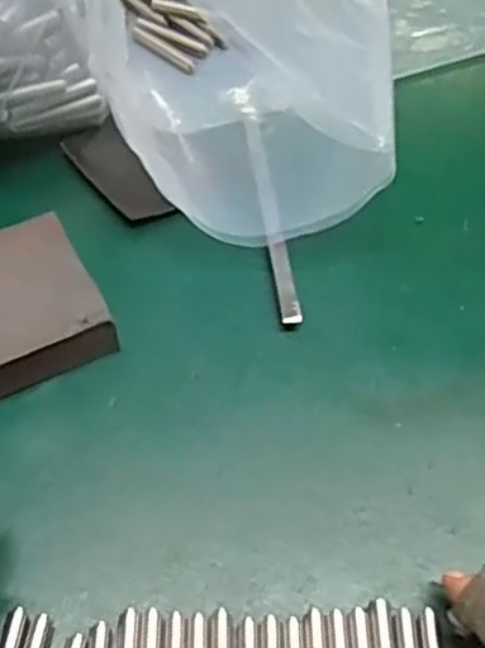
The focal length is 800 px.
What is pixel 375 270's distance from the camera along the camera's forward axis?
38.3 cm

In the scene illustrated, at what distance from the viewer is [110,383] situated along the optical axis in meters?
0.346

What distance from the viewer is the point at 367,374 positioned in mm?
349

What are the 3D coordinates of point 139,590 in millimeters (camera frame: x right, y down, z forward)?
(-38, 97, 290)

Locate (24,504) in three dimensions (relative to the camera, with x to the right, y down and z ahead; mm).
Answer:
(-85, 70, 308)

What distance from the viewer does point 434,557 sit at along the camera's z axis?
30.4 cm

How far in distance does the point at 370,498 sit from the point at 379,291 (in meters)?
0.104

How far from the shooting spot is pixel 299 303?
365 mm

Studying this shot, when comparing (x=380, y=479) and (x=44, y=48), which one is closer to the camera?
(x=380, y=479)

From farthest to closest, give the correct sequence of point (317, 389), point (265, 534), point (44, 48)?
1. point (44, 48)
2. point (317, 389)
3. point (265, 534)

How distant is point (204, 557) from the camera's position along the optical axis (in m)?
0.300

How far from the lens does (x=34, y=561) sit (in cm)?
29.5

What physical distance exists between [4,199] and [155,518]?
0.677 ft

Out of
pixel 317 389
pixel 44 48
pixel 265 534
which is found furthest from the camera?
pixel 44 48

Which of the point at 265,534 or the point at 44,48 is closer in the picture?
the point at 265,534

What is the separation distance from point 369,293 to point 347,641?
0.159 meters

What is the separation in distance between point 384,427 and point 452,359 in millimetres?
48

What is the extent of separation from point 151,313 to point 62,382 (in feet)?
0.173

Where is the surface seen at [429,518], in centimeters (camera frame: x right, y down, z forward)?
(7.3, 7.6, 31.4)

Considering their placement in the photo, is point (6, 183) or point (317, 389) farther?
point (6, 183)

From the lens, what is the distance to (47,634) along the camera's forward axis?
0.279 metres

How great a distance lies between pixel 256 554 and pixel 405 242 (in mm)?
174

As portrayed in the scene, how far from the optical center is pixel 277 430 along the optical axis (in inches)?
13.12
